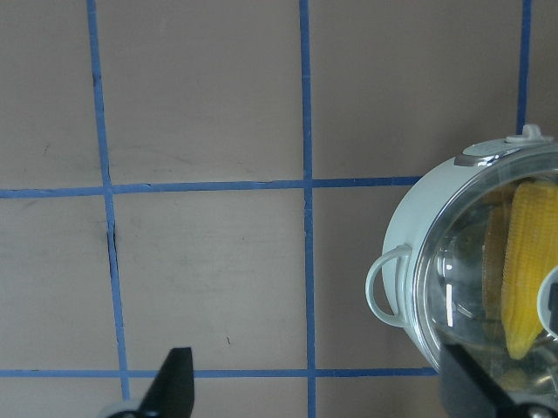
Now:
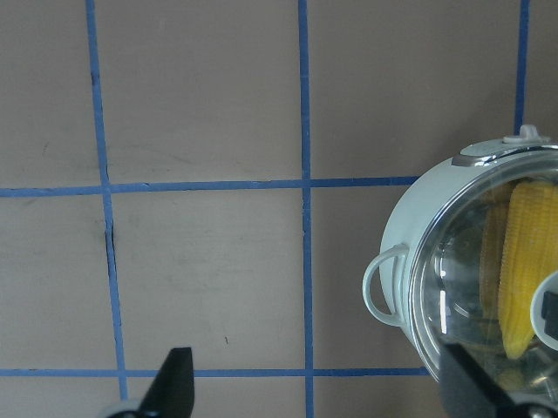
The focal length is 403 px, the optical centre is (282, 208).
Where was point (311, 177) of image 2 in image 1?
[313, 177]
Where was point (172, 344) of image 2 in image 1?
[173, 344]
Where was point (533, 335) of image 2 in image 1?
[537, 334]
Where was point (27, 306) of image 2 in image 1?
[29, 307]
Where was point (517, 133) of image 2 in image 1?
[520, 133]
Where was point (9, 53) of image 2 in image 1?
[10, 54]
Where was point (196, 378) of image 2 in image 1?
[197, 378]
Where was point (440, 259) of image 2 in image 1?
[443, 259]
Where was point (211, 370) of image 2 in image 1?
[213, 371]
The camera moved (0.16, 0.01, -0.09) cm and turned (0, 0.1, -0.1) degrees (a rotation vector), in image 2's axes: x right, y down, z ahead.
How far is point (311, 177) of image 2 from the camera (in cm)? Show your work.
Same point in image 1: (313, 177)
Lens distortion: small
With the camera's turn undone = (313, 177) rotated by (0, -0.1, 0.1) degrees = (312, 177)
Parallax in x = 312 - 311 = 1 px, too small to triangulate
Estimated depth ≈ 47.2 cm
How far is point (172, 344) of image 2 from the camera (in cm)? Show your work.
Same point in image 1: (173, 344)
Lens distortion: small
With the camera's turn undone = (173, 344) rotated by (0, -0.1, 0.1) degrees = (172, 344)
Parallax in x = 172 - 172 = 0 px, too small to triangulate
Estimated depth ≈ 50.8 cm
